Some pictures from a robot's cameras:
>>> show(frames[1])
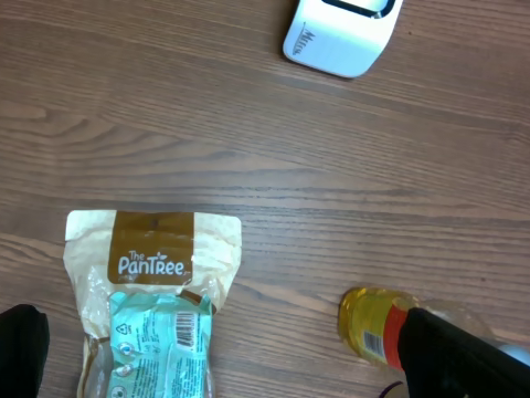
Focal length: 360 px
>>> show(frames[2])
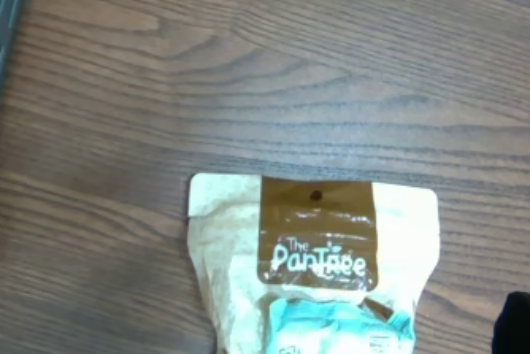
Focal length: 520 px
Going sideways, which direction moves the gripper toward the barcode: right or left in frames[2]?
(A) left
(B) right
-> (B) right
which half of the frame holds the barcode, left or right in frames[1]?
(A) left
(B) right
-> (A) left
